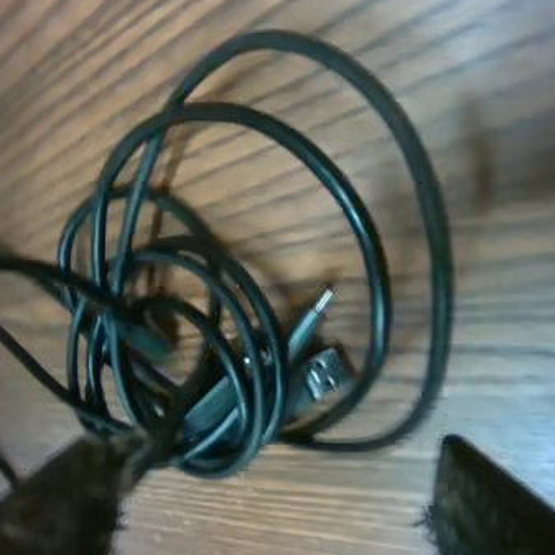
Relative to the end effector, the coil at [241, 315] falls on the left.
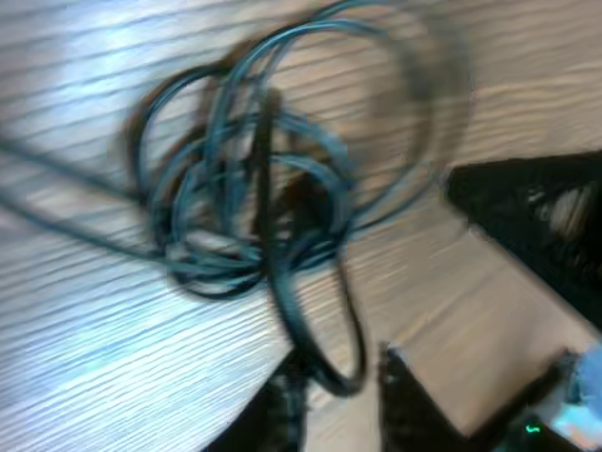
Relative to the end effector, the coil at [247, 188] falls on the left.
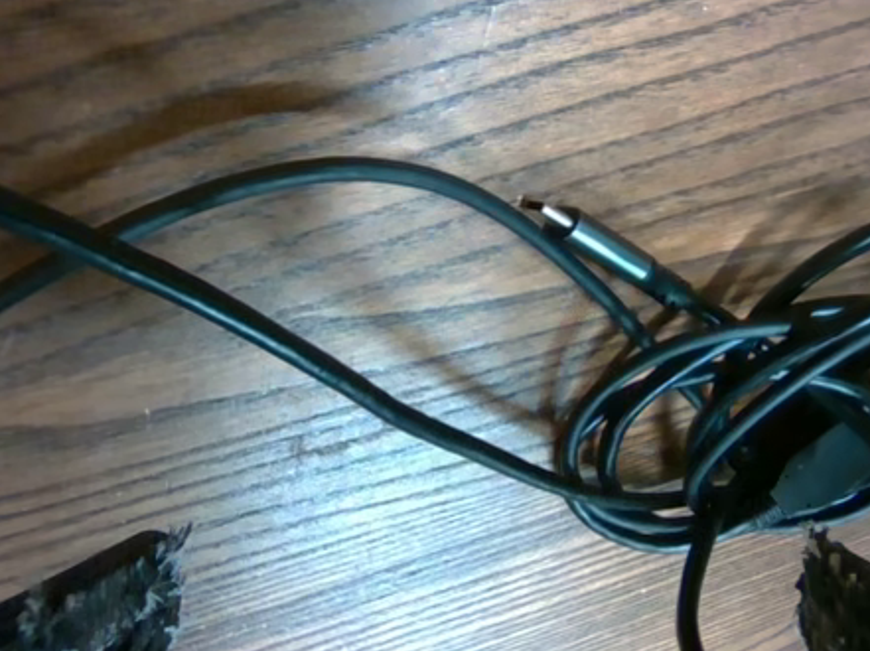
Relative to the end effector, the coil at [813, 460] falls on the right.
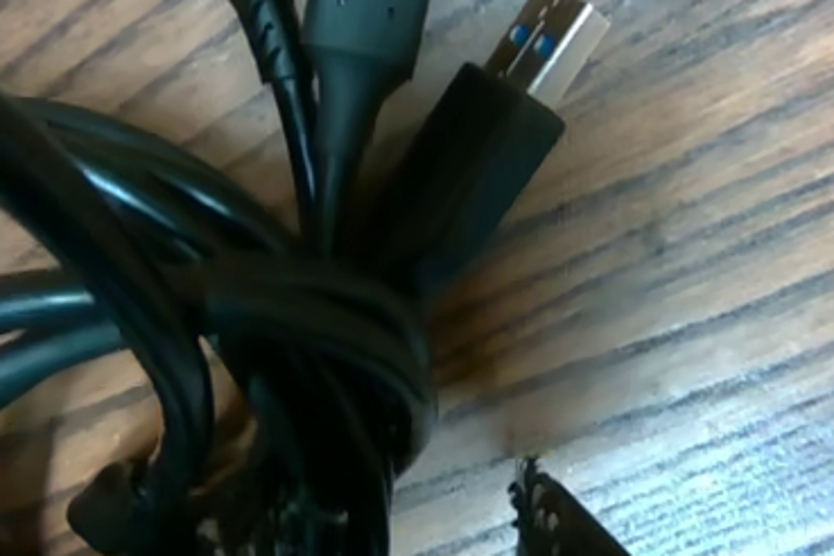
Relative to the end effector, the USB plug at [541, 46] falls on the right.
